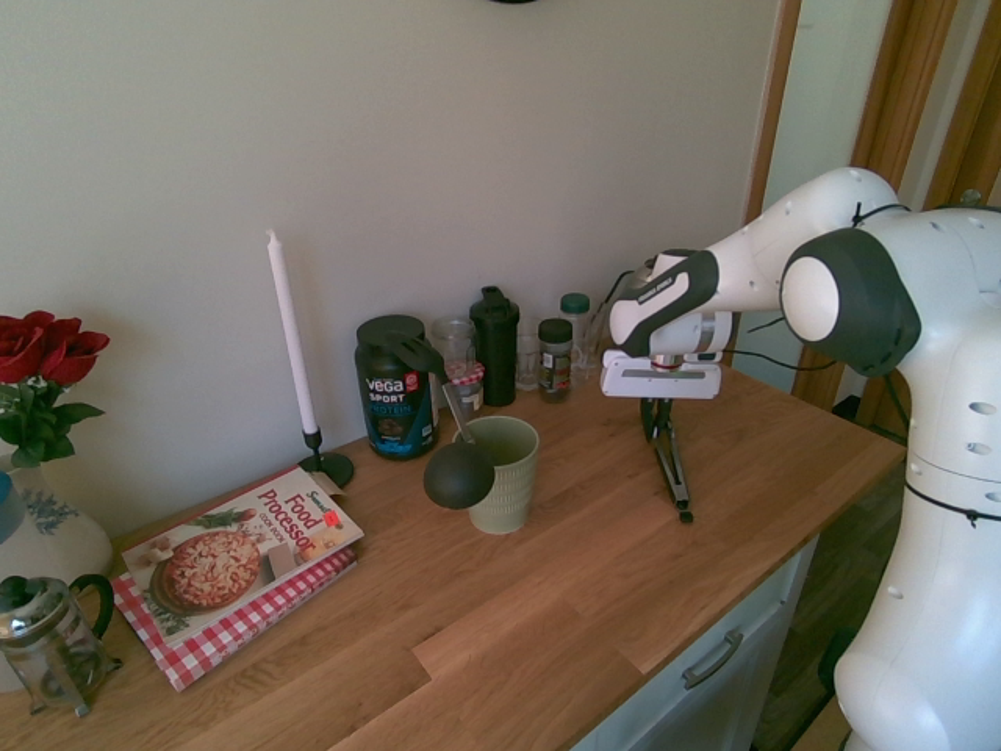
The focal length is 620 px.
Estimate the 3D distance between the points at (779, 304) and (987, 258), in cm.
21.6
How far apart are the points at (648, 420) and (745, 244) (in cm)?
47.0
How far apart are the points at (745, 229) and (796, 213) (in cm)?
10.1
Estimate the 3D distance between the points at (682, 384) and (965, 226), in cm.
57.9
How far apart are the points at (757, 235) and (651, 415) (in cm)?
48.8
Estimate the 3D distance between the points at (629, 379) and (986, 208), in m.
0.575
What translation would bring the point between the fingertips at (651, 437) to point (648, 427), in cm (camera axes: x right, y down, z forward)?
-1.1, -1.9, -2.3
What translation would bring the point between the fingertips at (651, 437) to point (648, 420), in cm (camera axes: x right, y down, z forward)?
-1.3, -3.3, -3.1
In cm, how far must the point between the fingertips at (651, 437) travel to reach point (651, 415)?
5.6
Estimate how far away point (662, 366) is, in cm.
100.4
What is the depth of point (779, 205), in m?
0.609
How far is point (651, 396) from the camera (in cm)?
105.4
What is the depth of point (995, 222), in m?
0.474
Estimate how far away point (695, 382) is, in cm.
103.0
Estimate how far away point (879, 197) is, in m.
0.540
